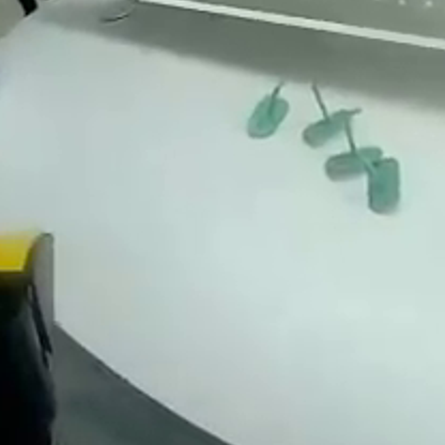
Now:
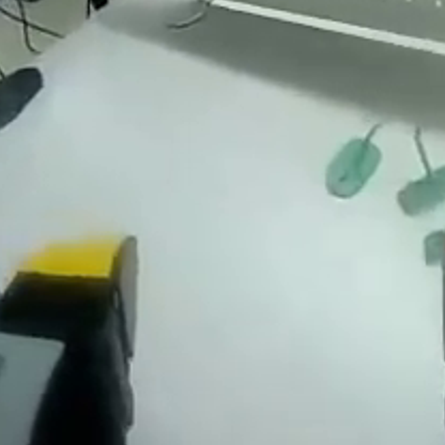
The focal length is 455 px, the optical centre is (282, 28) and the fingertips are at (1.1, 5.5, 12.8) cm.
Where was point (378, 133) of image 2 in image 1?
[286, 95]
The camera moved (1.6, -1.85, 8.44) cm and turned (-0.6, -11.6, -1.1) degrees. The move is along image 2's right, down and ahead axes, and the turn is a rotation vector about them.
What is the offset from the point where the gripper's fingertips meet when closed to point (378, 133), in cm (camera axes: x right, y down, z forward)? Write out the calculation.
Match in image 1: (286, 95)
Lens distortion: too large to triangulate
Depth ≈ 31.7 cm
Right of the camera ≈ 6.9 cm
Down from the camera ≈ 7.6 cm
Offset = (right, down, depth) − fingertips = (6.9, 7.6, 31.7) − (1.1, 5.5, 12.8) = (5.8, 2.1, 18.9) cm
If I closed now, would that point be between the fingertips? no
